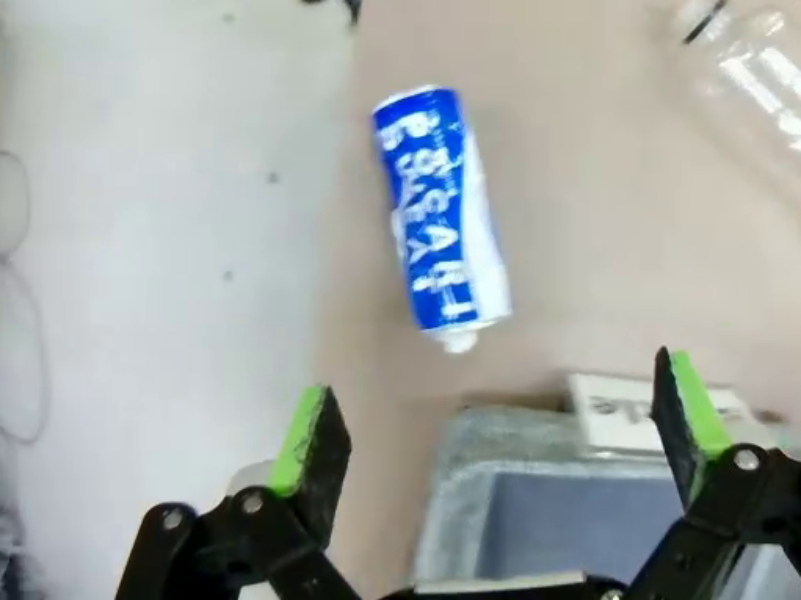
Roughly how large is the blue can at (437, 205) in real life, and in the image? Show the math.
Actual span ≈ 13.8 cm
Edges: (412, 91), (470, 346)
Apparent span = √((470 − 412)² + (346 − 91)²) = 262 px
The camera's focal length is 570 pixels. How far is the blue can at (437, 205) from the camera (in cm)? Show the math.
Depth = focal length × actual span / apparent span = 570 × 13.8 / 262 = 30.0 cm
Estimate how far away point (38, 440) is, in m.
1.138
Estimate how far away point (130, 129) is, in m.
1.176
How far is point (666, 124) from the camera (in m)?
0.350
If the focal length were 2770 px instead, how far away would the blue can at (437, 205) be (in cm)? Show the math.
Depth = focal length × actual span / apparent span = 2770 × 13.8 / 262 = 145.9 cm
